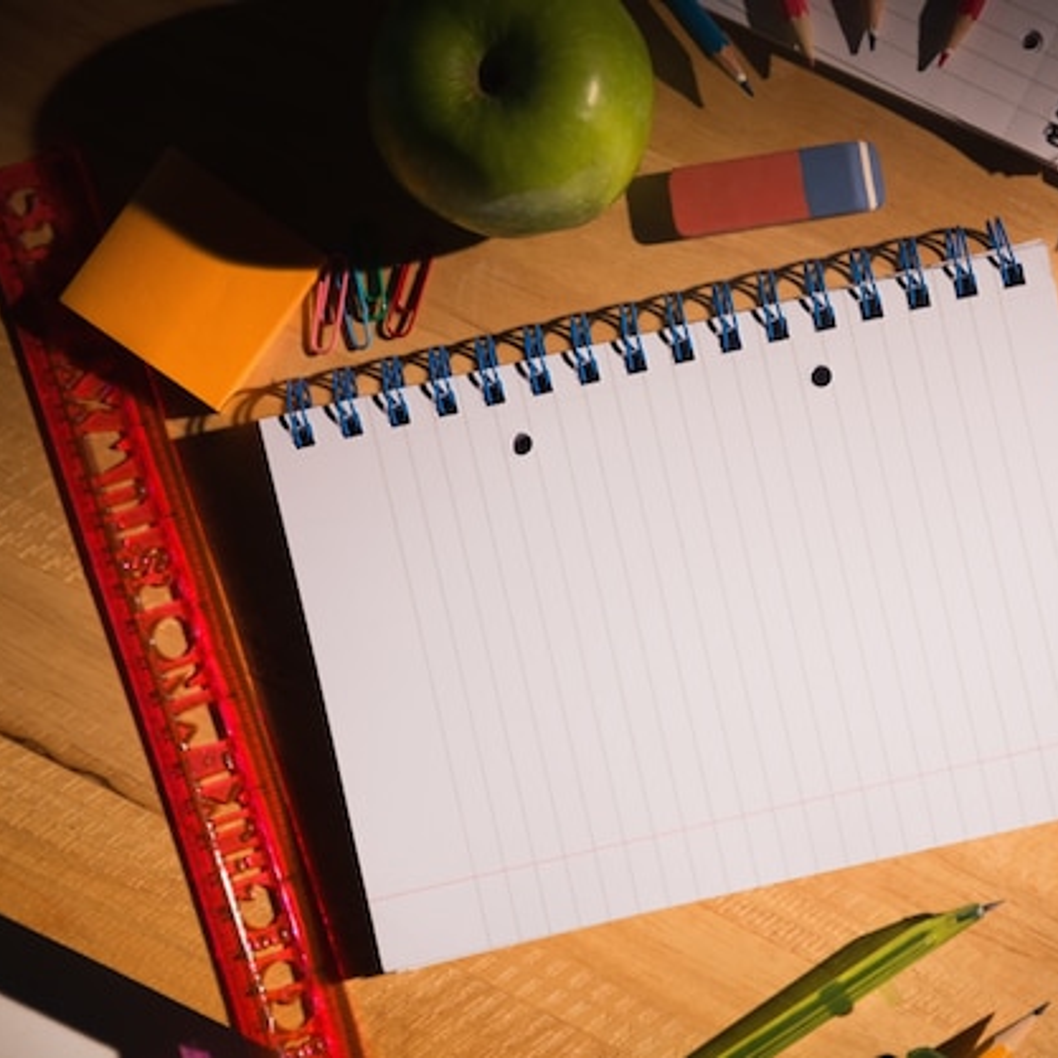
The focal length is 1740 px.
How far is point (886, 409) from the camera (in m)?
0.452
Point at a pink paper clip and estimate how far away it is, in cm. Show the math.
Location: (323, 308)
Opposite edges: (313, 353), (336, 257)
Span in the image = √((336 − 313)² + (353 − 257)²) = 99 px
Real span ≈ 2.6 cm
Distance = focal length × real span / span in the image = 1740 × 2.6 / 99 = 45.7 cm
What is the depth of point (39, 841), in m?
0.463
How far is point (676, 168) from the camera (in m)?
0.456
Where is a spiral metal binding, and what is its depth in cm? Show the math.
Location: (671, 331)
Opposite edges: (280, 417), (1011, 249)
Span in the image = √((1011 − 280)² + (417 − 249)²) = 750 px
Real span ≈ 19.4 cm
Distance = focal length × real span / span in the image = 1740 × 19.4 / 750 = 45.0 cm
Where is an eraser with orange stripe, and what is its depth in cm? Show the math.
Location: (775, 189)
Opposite edges: (671, 204), (879, 173)
Span in the image = √((879 − 671)² + (204 − 173)²) = 210 px
Real span ≈ 5.4 cm
Distance = focal length × real span / span in the image = 1740 × 5.4 / 210 = 44.7 cm
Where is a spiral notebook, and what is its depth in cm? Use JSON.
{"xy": [714, 592], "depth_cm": 45.2}
